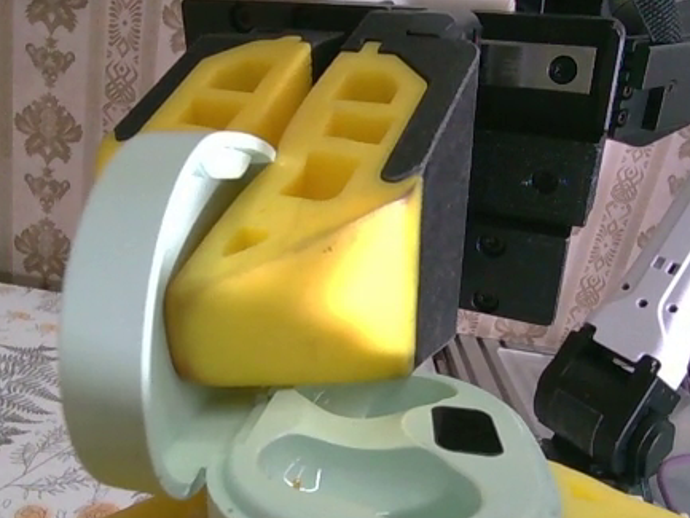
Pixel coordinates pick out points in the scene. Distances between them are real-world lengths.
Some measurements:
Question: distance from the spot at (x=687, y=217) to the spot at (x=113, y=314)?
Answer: about 16.4 inches

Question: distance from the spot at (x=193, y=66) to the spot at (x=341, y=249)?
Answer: about 2.4 inches

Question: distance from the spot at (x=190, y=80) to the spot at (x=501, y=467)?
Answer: about 3.4 inches

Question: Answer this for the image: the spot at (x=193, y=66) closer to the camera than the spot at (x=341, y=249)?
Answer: no

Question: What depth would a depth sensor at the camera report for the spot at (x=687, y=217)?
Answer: about 15.6 inches

